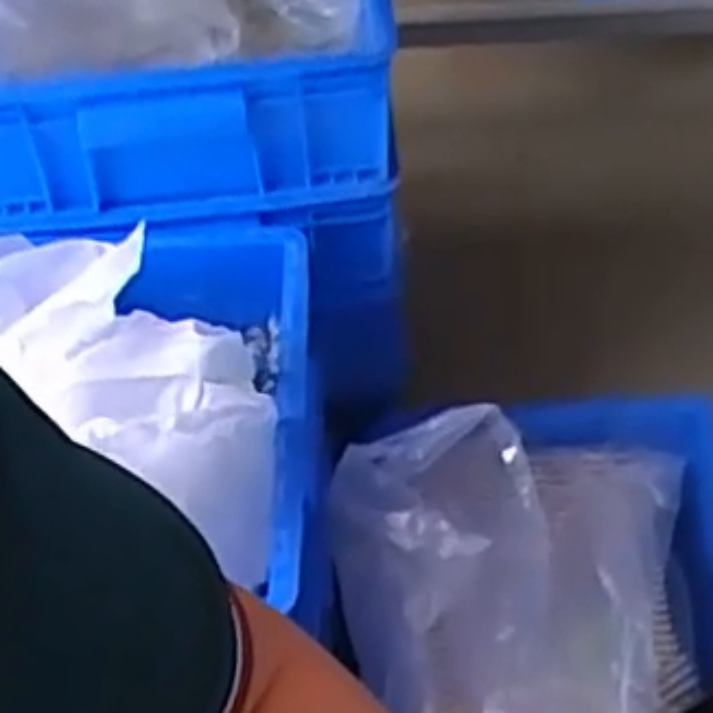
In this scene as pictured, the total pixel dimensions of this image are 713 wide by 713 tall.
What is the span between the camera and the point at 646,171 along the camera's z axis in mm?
1337

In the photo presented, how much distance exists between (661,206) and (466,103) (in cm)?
24.5

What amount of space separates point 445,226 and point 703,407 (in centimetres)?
47.4

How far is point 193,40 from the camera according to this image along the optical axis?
849 millimetres

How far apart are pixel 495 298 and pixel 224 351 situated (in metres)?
0.748

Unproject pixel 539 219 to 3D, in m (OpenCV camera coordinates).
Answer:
(0.188, -0.141, 1.342)

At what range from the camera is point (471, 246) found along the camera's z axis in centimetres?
136.7

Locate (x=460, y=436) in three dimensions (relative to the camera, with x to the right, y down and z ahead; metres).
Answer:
(0.060, 0.046, 0.743)

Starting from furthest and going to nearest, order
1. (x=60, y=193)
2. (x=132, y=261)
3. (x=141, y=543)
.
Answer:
(x=60, y=193) → (x=132, y=261) → (x=141, y=543)

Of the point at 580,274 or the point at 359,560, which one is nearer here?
the point at 359,560

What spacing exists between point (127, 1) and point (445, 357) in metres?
0.725

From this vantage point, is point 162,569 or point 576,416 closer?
point 162,569

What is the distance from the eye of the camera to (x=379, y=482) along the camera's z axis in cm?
75.7

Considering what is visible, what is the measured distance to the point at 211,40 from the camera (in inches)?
33.14

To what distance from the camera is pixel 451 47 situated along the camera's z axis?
126.2 cm

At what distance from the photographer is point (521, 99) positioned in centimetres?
129.1

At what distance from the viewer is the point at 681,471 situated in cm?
95.4

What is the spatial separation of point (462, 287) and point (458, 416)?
0.680 m

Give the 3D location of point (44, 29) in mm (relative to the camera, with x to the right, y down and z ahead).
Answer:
(-200, -210, 821)

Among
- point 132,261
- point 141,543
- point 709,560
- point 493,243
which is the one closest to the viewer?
point 141,543

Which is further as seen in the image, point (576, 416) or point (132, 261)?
point (576, 416)

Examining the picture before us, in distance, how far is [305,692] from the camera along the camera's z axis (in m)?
0.388

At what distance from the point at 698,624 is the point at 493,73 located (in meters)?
0.587
